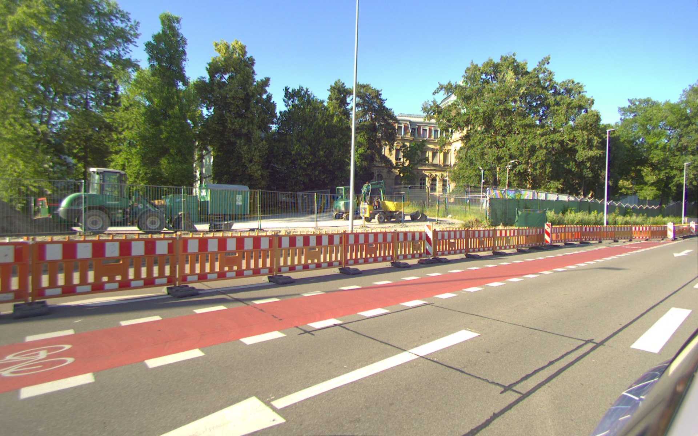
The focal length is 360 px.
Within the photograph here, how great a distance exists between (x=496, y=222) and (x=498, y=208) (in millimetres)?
3489

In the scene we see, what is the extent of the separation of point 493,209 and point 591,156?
85.7 feet

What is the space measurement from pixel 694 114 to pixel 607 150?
22808 millimetres

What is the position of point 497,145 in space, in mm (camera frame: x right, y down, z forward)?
(19391, -8287, 45690)

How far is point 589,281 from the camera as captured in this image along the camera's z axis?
27.9 ft

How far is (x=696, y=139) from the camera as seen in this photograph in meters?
53.7

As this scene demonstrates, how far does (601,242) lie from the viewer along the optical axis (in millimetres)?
21293

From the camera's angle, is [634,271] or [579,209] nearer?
[634,271]

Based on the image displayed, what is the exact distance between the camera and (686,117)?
179 ft

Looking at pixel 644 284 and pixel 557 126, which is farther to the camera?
pixel 557 126

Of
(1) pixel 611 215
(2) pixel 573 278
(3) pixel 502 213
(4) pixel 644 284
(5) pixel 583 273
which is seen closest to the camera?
(4) pixel 644 284

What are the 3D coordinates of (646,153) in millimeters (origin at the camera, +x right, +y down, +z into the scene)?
(54520, -10464, 65169)

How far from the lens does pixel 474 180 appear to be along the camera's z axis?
57.6 m

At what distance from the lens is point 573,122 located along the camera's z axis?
52.3 metres

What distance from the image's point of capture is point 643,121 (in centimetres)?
5631

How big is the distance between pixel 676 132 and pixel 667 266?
61.7 m

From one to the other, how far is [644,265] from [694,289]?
435 centimetres

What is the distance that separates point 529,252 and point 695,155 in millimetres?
59296

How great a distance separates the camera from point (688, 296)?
6.98 meters

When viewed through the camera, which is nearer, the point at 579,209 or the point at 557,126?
the point at 579,209

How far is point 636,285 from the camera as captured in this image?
8.07m

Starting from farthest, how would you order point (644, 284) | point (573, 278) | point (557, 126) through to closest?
point (557, 126)
point (573, 278)
point (644, 284)

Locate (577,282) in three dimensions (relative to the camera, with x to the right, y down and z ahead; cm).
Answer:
(542, 153, 838)
